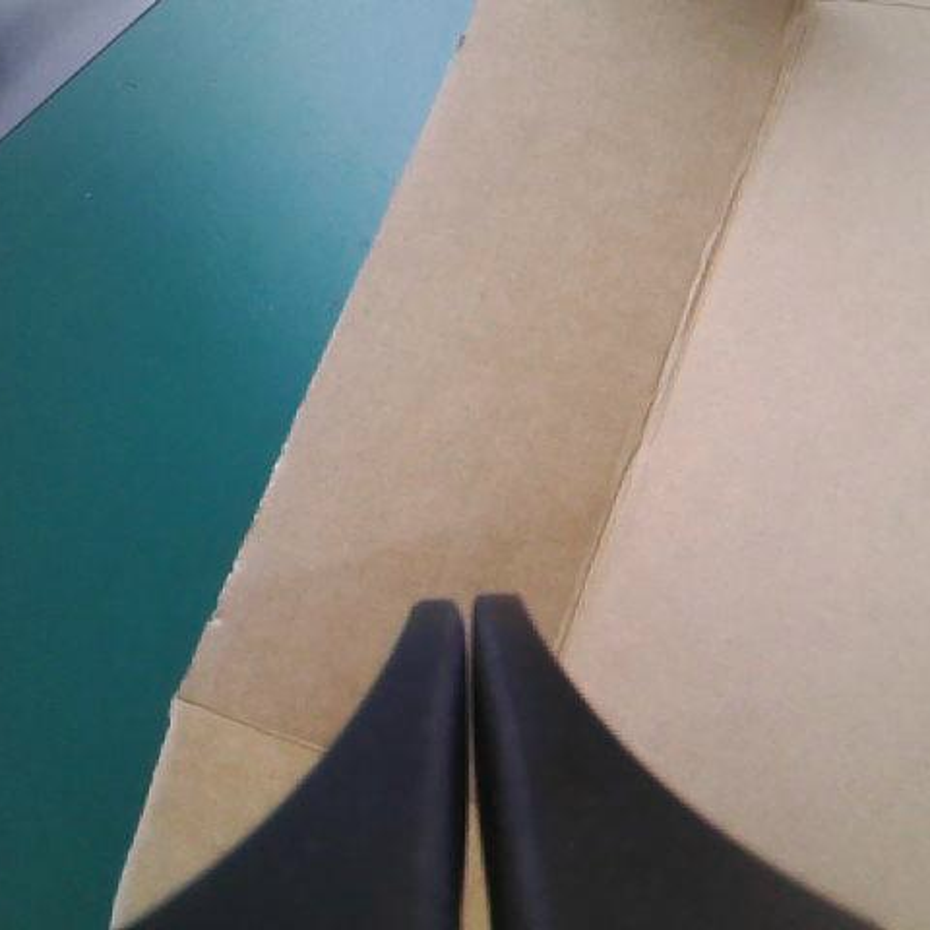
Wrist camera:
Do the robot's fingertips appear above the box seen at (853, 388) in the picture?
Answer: no
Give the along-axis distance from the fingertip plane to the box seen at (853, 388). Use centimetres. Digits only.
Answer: 16.0
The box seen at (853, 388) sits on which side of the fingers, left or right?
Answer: right
